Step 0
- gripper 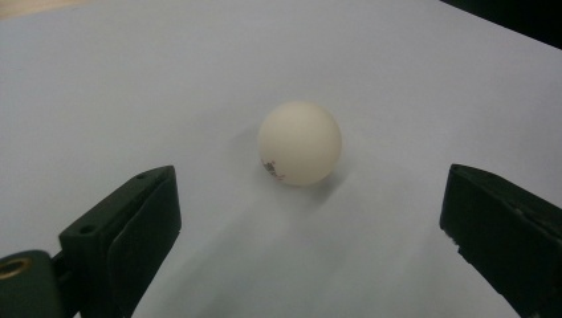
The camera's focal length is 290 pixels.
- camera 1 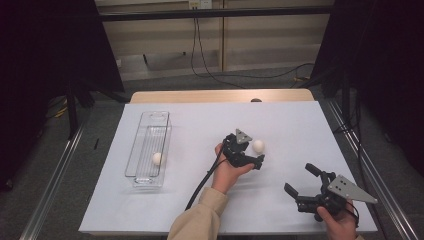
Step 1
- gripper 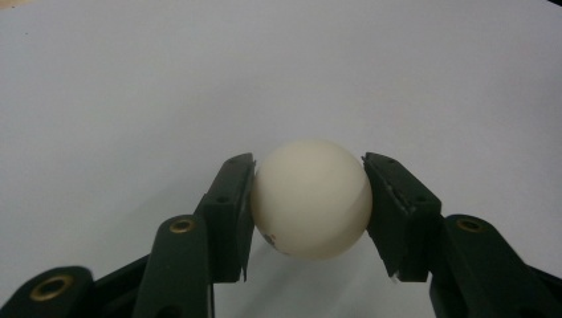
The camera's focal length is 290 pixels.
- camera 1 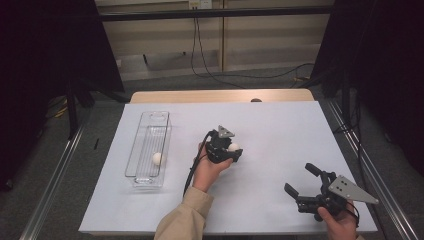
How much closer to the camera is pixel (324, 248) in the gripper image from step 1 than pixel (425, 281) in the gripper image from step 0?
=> 1.7 inches.
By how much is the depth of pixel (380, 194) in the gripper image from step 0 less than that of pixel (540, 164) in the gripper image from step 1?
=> 1.1 inches.
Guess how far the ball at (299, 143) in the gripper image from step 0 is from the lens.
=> About 4.8 inches.
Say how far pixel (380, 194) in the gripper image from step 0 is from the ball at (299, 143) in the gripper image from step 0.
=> About 2.3 inches.
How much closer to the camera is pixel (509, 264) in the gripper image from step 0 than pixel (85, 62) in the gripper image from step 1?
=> 5.0 inches.
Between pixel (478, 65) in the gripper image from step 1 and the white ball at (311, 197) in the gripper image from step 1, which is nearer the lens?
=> The white ball at (311, 197) in the gripper image from step 1.
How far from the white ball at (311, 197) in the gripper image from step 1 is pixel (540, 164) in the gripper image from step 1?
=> About 7.4 inches.
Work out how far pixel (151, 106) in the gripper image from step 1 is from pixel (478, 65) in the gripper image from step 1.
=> About 9.7 inches.
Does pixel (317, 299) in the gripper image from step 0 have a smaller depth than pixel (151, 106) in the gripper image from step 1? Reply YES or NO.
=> YES.
